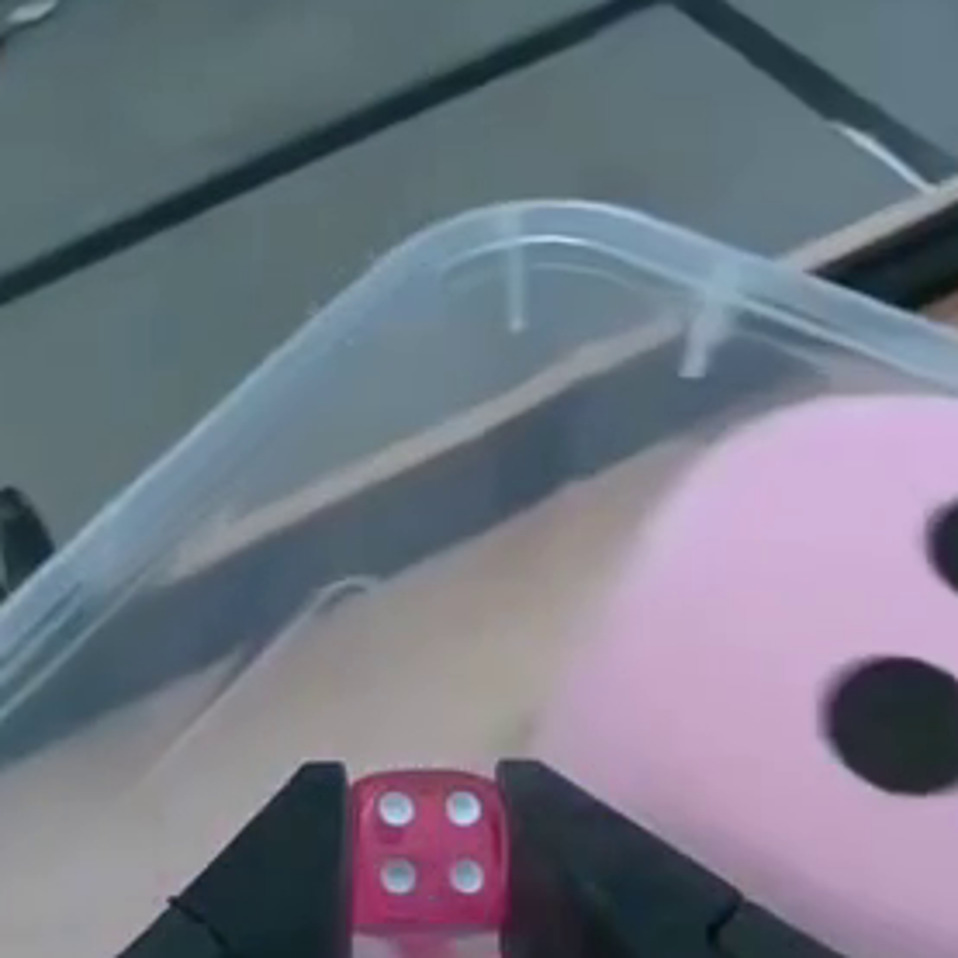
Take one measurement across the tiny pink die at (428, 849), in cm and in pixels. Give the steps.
Physical span ≈ 1.5 cm
Edge pixels: (428, 769), (428, 935)
Apparent span = 935 - 769 = 166 px
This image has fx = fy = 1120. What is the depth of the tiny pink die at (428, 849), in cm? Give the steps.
Depth = focal length * physical span / apparent span = 1120 * 1.5 / 166 = 10.1 cm
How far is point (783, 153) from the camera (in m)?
1.66
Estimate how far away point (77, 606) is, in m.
0.18
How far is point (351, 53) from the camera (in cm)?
202.0
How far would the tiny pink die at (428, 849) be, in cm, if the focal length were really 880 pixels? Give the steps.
Depth = focal length * physical span / apparent span = 880 * 1.5 / 166 = 8.0 cm
